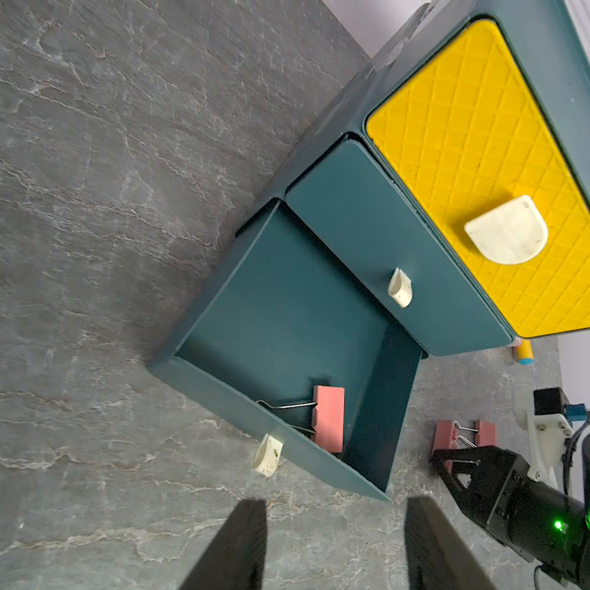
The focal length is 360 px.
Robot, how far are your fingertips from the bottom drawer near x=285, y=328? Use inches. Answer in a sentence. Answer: The straight-line distance between the gripper tips and the bottom drawer near x=285, y=328 is 8.8 in.
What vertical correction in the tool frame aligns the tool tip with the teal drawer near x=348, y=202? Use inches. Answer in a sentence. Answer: The TCP, moving up or down in the gripper's own frame to center on the teal drawer near x=348, y=202, needs to go 1.8 in up.
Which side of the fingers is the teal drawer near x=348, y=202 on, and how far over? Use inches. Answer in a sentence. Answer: The sideways correction needed to align the end effector with the teal drawer near x=348, y=202 is 0.5 in right.
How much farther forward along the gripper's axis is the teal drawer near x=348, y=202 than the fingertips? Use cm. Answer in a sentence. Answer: The gripper's remaining advance to be level with the teal drawer near x=348, y=202 is 16.4 cm.
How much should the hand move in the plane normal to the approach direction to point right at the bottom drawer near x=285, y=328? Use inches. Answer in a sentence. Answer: The alignment correction needed for the bottom drawer near x=285, y=328 in the gripper's frame is 1.5 in left and 2.5 in down.
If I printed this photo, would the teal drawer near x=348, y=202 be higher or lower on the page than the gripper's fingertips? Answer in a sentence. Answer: The teal drawer near x=348, y=202 is higher in the photo.
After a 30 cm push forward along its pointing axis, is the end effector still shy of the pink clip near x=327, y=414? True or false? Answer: False
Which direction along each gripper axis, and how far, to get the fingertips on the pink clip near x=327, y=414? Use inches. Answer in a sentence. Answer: The fingertips will meet the pink clip near x=327, y=414 after a gripper-frame move of 0.1 in left, 4.8 in down and 6.8 in forward.
